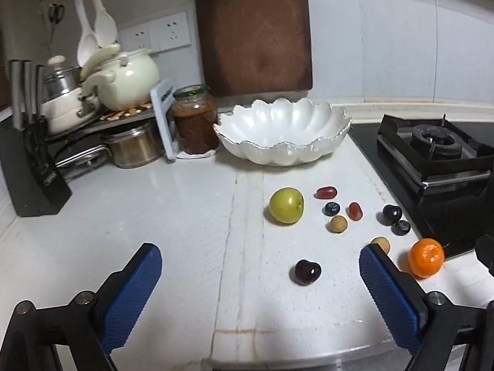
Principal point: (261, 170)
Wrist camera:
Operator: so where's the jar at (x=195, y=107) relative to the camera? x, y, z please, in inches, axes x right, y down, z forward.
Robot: -5.2, -5.5, 19.8
